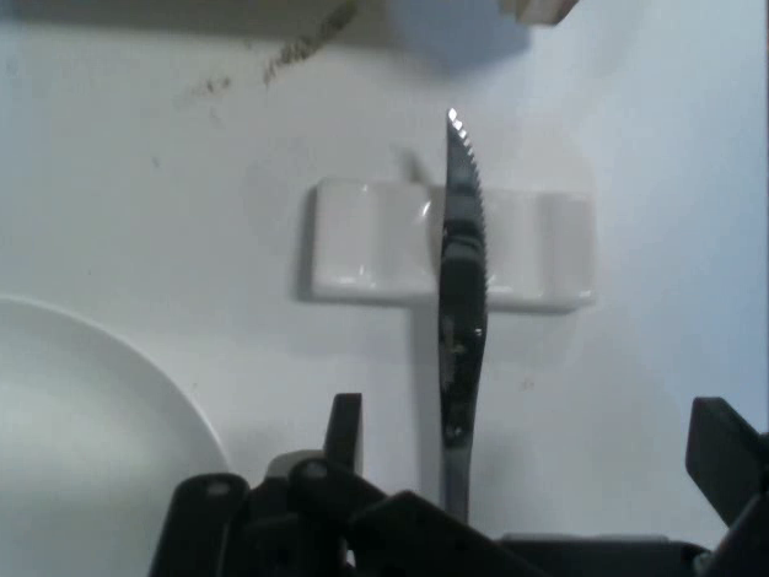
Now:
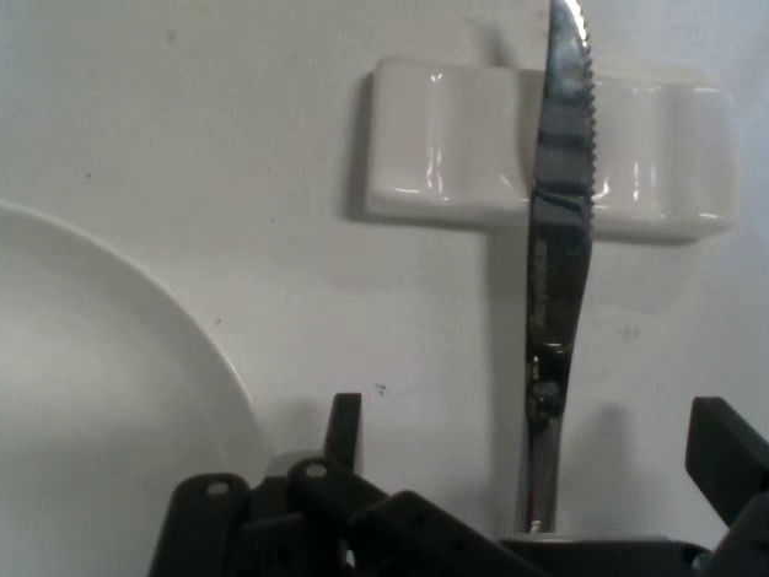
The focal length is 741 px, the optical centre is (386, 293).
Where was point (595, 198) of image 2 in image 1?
[489, 281]
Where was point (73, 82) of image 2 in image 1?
[79, 198]
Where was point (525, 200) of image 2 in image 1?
[435, 284]
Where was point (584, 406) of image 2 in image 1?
[489, 445]
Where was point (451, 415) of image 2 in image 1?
[384, 455]
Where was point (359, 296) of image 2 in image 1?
[309, 361]
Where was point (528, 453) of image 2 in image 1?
[445, 484]
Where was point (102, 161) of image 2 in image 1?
[102, 259]
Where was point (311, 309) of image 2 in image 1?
[270, 373]
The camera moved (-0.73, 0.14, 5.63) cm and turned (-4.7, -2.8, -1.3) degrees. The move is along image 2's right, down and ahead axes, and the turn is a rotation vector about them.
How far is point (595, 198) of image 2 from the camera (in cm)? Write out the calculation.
Same point in image 1: (489, 281)
Lens distortion: small
With the camera's turn undone = (489, 281) rotated by (4.7, 2.8, 1.3) degrees = (528, 222)
Parallax in x = 528 − 595 = -67 px
Pixels from centre = 528 − 386 = 142 px
Depth = (focal length × move right − pixels from centre × move ahead) / parallax = (741 × (-0.73) − 142 × 5.63) / (-67) = (-540.93 − 799.46) / (-67) = -1340.39 / (-67) = 20.0 cm
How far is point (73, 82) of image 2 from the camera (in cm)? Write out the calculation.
Same point in image 1: (79, 198)
Lens distortion: small
With the camera's turn undone = (79, 198) rotated by (4.7, 2.8, 1.3) degrees = (120, 131)
Parallax in y = 131 − 82 = 49 px
Pixels from centre = 131 − 293 = -162 px
Depth = (focal length × move down − pixels from centre × move ahead) / parallax = (741 × 0.14 − (-162) × 5.63) / 49 = (103.74 − (-912.06)) / 49 = 1015.8 / 49 = 20.7 cm
